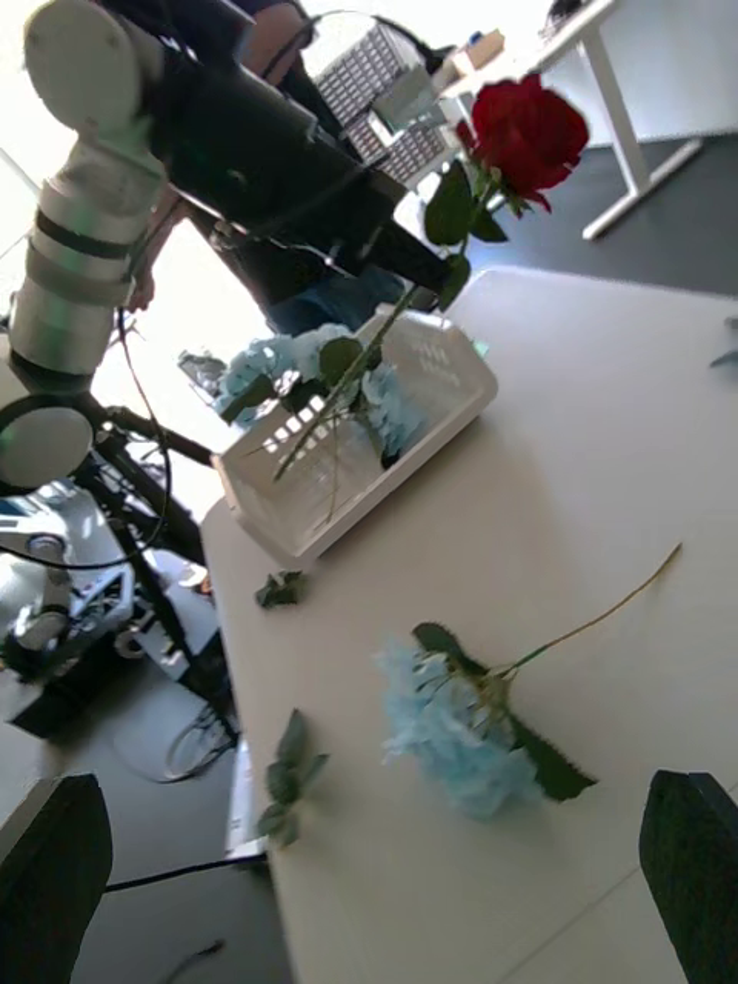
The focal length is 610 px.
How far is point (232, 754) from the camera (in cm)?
178.6
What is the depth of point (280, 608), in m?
0.774
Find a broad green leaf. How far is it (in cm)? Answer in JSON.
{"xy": [452, 209], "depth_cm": 44.1}
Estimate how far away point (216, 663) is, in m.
1.871
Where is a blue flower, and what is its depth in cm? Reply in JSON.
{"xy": [438, 718], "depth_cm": 43.9}
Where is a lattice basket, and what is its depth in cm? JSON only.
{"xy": [337, 480], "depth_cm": 88.9}
